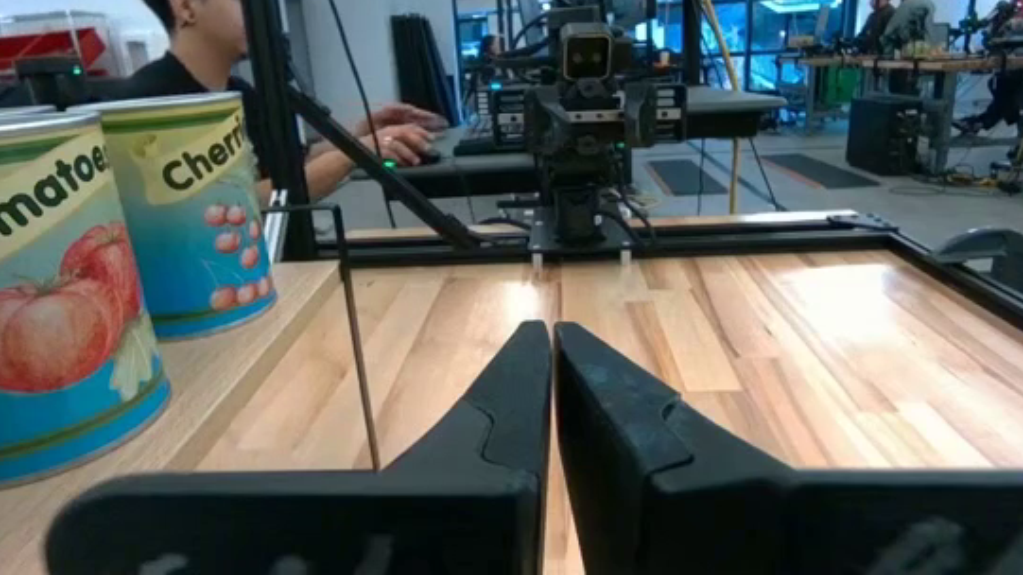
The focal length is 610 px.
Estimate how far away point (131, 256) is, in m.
0.202
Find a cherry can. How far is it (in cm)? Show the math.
Position in the image: (191, 205)
Edge pixels: (165, 99), (222, 328)
Size in pixels = sqrt((222 - 165)**2 + (328 - 99)**2) = 236 px
Real size ~ 9.9 cm
Distance = focal length * real size / size in pixels = 610 * 9.9 / 236 = 25.6 cm
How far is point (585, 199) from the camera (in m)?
0.749
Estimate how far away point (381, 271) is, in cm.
76.7
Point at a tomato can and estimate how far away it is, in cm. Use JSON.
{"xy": [21, 290], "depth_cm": 16.7}
